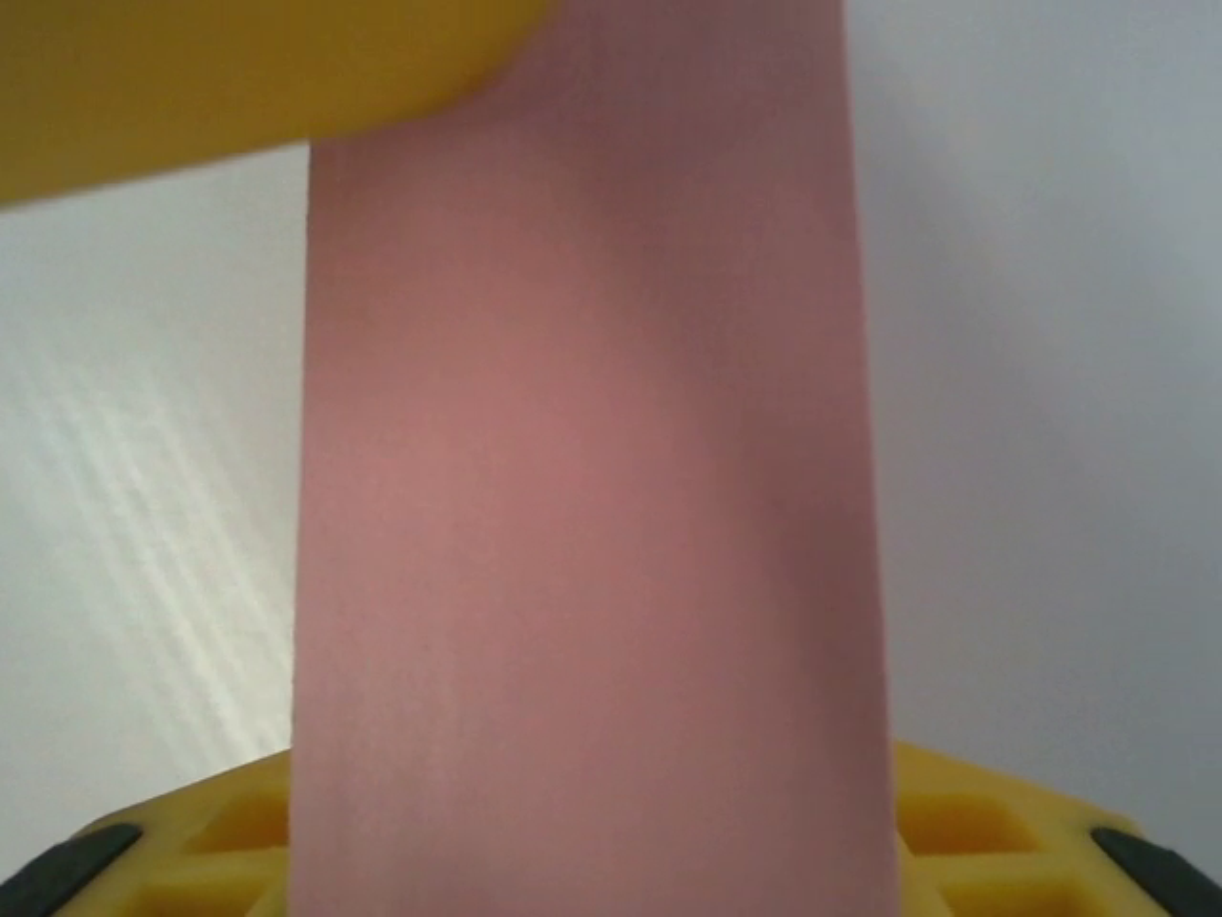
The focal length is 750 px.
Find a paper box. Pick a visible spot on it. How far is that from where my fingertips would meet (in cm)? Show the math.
Where the fingertips would meet: at (622, 741), depth ≈ 9.4 cm
Paper box: at (583, 478), depth ≈ 5.5 cm
Forward = object depth − fingertip depth = 5.5 − 9.4 = -3.9 cm
Right of the fingertips ≈ -0.3 cm
Down from the fingertips ≈ -3.4 cm
Total distance = √(forward² + right² + down²) = √((-3.9)² + (-0.3)² + (-3.4)²) = 5.2 cm
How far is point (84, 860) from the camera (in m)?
0.058
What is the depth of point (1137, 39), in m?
0.171
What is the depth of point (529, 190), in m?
0.058
